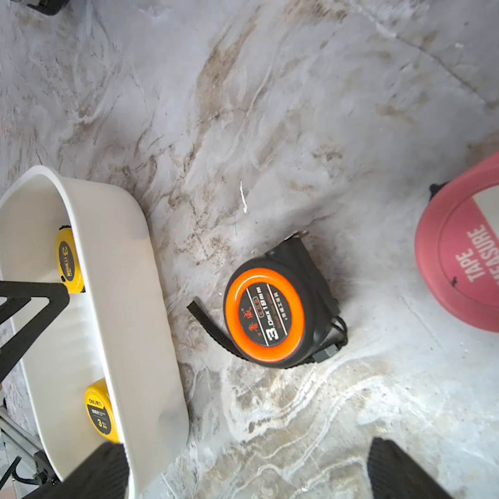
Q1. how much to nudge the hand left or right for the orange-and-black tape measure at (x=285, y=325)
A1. 1.6 centimetres right

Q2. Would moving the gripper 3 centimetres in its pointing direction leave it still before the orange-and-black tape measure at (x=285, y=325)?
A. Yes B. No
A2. A

